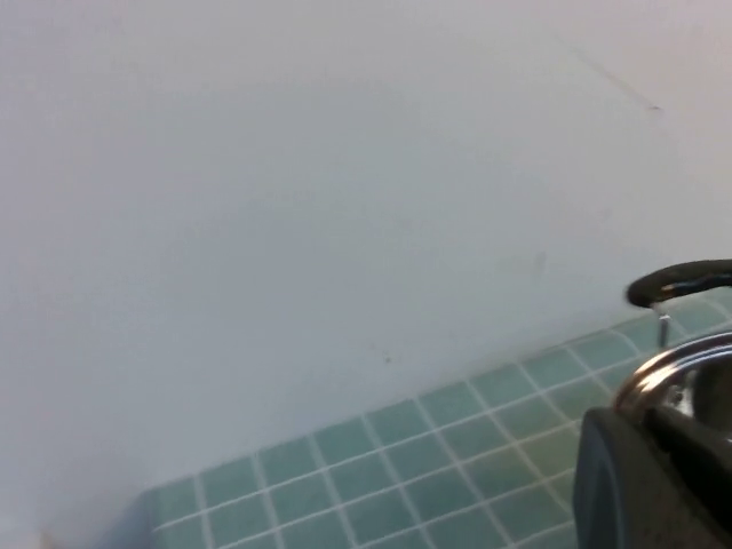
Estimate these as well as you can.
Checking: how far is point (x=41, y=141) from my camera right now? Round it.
42 centimetres
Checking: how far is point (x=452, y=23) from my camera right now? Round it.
47 centimetres
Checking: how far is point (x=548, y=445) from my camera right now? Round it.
55 centimetres
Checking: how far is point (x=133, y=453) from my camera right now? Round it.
55 centimetres
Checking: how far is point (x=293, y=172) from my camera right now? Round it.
49 centimetres
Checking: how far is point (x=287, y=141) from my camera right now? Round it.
47 centimetres
